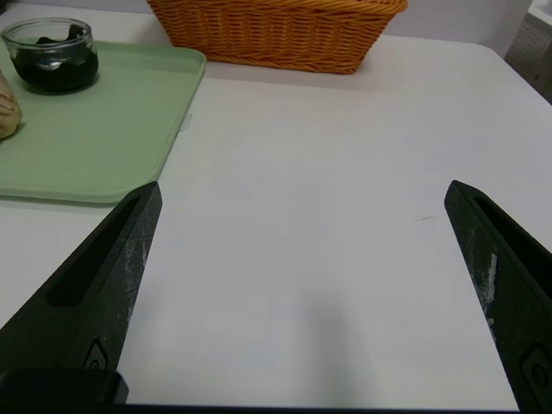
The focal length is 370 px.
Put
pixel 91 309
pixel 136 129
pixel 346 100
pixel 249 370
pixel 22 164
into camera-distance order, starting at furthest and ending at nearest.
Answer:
1. pixel 346 100
2. pixel 136 129
3. pixel 22 164
4. pixel 249 370
5. pixel 91 309

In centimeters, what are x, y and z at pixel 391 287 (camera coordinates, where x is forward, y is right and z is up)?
(22.4, 6.9, -4.8)

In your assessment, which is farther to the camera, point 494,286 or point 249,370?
point 249,370

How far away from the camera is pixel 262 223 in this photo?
255 mm

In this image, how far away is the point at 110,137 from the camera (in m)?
0.310

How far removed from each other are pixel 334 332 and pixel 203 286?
7.7cm

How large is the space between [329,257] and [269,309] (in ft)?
0.179

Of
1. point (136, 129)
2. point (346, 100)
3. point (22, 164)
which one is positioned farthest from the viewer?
point (346, 100)

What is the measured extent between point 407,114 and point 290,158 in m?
0.153

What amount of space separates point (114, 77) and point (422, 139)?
12.56 inches

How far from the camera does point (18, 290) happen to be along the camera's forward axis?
20.2cm

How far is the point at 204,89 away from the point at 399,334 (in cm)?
30.4

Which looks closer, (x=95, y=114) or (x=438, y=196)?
(x=438, y=196)

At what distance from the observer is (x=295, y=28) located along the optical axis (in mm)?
397

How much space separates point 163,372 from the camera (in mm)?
177

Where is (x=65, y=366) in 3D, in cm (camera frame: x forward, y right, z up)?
(6.0, -3.5, -2.6)

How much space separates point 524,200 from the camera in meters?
0.296

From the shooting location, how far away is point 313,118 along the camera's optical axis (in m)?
0.363

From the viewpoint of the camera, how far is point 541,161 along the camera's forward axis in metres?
0.340

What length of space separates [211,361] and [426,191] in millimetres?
207

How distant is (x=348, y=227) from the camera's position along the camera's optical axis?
0.259 m

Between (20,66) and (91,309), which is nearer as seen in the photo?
(91,309)

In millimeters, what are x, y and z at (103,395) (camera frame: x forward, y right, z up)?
(53, -25, -27)
